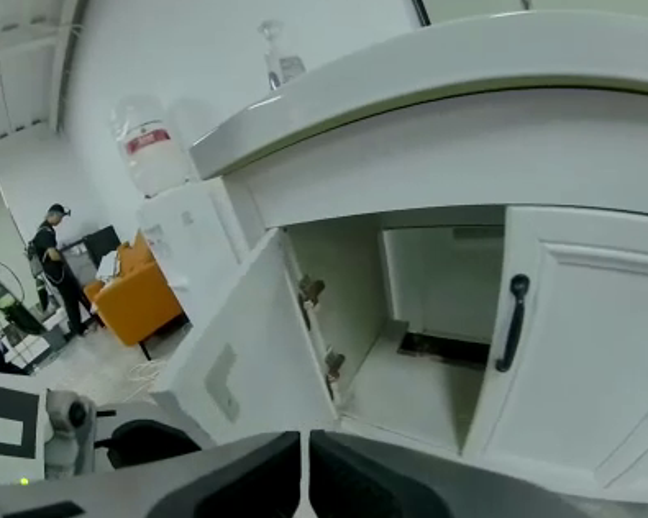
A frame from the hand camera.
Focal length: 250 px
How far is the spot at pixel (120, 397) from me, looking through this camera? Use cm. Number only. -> 110.7
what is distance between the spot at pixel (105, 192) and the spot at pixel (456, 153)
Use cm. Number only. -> 329.0
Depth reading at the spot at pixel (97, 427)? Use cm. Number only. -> 10.6
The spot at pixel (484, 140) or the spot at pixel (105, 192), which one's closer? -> spot at pixel (484, 140)
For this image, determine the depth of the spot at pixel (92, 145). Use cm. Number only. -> 190.2
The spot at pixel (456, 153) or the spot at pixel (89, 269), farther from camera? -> spot at pixel (89, 269)
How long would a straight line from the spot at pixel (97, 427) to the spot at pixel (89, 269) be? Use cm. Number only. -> 349.3
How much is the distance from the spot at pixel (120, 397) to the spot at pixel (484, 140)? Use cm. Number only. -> 192.8
